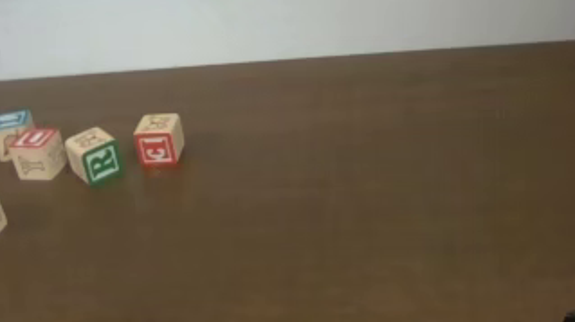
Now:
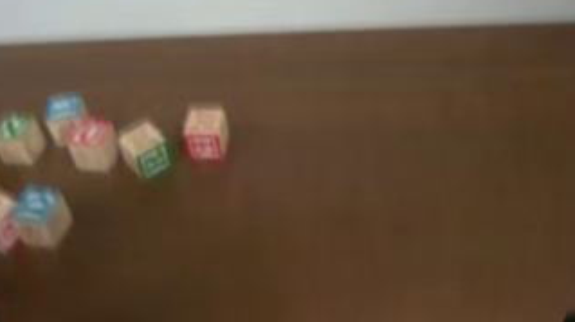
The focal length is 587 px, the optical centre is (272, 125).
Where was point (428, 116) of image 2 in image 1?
[393, 118]
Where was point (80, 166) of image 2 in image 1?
[23, 176]
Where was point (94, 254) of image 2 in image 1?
[28, 252]
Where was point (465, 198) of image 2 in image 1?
[436, 183]
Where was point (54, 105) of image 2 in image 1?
[1, 117]
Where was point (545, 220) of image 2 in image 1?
[522, 197]
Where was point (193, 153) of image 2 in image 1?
[145, 156]
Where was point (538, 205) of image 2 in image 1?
[513, 186]
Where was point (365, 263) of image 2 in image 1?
[329, 245]
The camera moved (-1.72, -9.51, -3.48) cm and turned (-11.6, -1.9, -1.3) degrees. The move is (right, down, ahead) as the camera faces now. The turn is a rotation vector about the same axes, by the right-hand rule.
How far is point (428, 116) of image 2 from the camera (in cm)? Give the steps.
Same point in image 1: (393, 118)
Lens distortion: small
With the camera's turn undone = (393, 118) rotated by (11.6, 1.9, 1.3) degrees = (418, 0)
Parallax in y = 0 - 116 = -116 px
Pixels from centre = 0 - 125 = -125 px
Depth = (focal length * move down - pixels from centre * move ahead) / parallax = (587 * (-9.51) - (-125) * (-3.48)) / (-116) = (-5582.37 - 435) / (-116) = -6017.37 / (-116) = 51.9 cm
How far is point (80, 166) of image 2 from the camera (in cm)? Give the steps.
Same point in image 1: (23, 176)
Lens distortion: small
With the camera's turn undone = (23, 176) rotated by (11.6, 1.9, 1.3) degrees = (45, 51)
Parallax in y = 51 - 166 = -115 px
Pixels from centre = 51 - 125 = -74 px
Depth = (focal length * move down - pixels from centre * move ahead) / parallax = (587 * (-9.51) - (-74) * (-3.48)) / (-115) = (-5582.37 - 257.52) / (-115) = -5839.89 / (-115) = 50.8 cm
